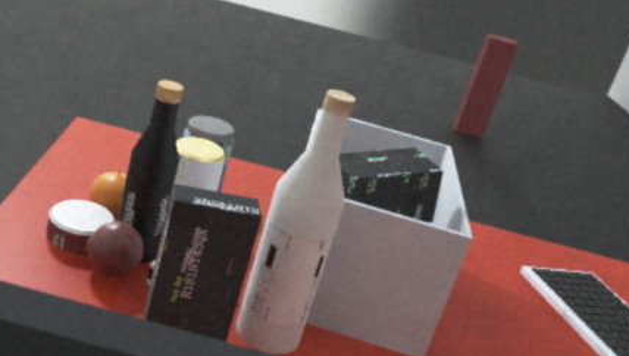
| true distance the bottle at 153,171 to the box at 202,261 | 7 in. |
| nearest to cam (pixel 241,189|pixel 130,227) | Pixel 130,227. |
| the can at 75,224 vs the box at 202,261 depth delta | 6 in. |
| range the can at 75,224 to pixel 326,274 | 12 in. |
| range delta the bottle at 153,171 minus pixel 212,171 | -6 in. |
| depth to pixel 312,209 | 33 in. |
